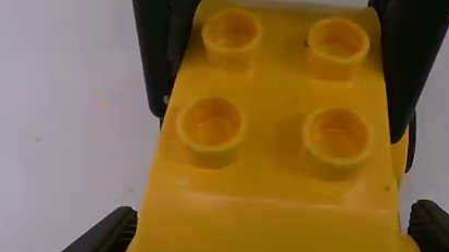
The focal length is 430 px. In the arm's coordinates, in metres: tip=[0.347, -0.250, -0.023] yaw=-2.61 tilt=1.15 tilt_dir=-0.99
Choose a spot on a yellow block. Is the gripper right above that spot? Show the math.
Yellow block: at (267, 230)
Spot straight below the gripper: (273, 228)
Gap right in the image: about 0.004 m
Gap up in the image: about -0.015 m
Image right, in the arm's axes = (cos(yaw), sin(yaw)) = (cos(-2.61), sin(-2.61)) = (-0.862, -0.507)
Image up, in the arm's axes = (-sin(yaw), cos(yaw)) = (0.507, -0.862)
Move = gap right * image right + gap up * image up = 0.004 * (-0.862, -0.507) + (-0.015) * (0.507, -0.862) = (-0.011, 0.011) m
Goal = tip + move = (0.347, -0.250) + (-0.011, 0.011) = (0.336, -0.239) m
Distance to move = sqrt((-0.011)^2 + 0.011^2) = 0.016 m
Lined up (within 0.02 m)? 0.016 < 0.02, so yes
